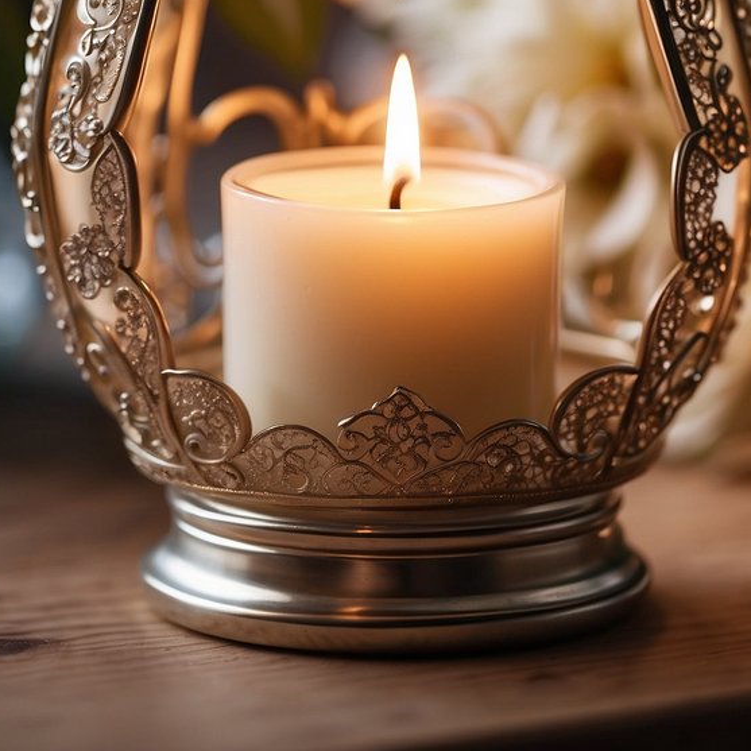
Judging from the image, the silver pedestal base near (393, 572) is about 11 cm long.
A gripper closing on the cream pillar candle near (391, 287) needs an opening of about 7 cm.
